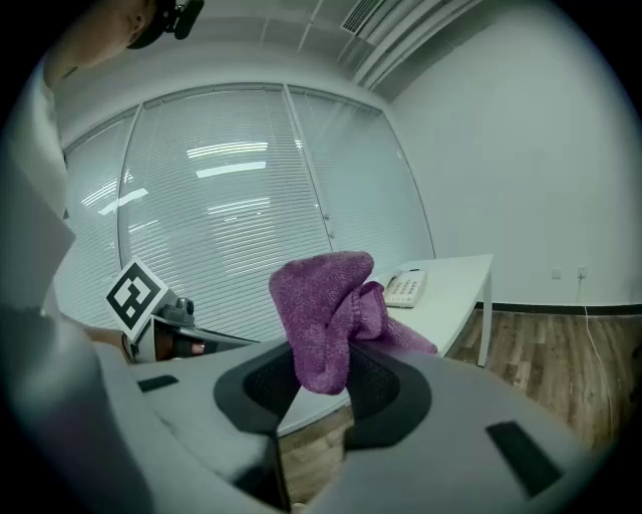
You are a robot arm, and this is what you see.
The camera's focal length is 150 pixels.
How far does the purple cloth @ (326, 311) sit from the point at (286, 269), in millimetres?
38 millimetres
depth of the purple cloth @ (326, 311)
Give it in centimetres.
8.8 centimetres
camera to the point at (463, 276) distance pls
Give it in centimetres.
48.3 centimetres
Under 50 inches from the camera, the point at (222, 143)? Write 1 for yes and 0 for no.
1
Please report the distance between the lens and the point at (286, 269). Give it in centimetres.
10.0 centimetres
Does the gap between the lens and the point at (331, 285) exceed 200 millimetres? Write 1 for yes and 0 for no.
0
